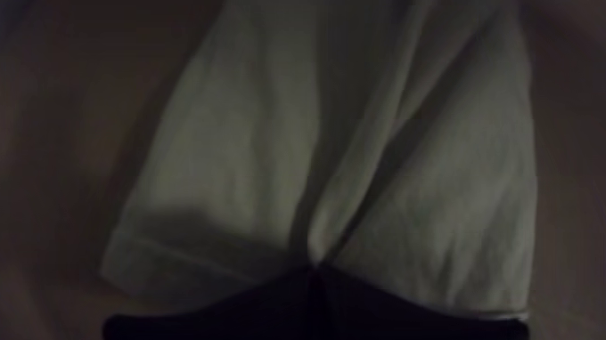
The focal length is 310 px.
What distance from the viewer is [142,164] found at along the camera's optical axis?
0.141 metres

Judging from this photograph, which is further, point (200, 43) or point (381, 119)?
point (200, 43)

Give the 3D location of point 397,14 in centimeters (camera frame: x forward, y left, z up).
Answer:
(13.2, -4.5, 7.7)

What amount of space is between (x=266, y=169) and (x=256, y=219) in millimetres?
20

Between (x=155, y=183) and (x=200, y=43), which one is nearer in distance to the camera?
(x=155, y=183)

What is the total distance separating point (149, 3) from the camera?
0.553 ft

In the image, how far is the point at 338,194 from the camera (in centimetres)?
11.7

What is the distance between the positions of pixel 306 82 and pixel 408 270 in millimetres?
89

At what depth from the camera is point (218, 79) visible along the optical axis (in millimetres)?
136

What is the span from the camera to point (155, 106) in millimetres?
148

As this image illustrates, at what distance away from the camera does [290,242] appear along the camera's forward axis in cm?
11.5

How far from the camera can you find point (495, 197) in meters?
0.114

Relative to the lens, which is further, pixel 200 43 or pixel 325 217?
pixel 200 43

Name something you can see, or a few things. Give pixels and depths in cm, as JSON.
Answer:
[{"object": "t-shirt", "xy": [355, 145], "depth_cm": 12.0}]

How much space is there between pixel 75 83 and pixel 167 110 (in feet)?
0.303

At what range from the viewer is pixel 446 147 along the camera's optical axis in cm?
11.8

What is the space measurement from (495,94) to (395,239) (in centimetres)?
8.7

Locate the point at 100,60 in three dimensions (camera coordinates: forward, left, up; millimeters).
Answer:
(161, 133, 74)
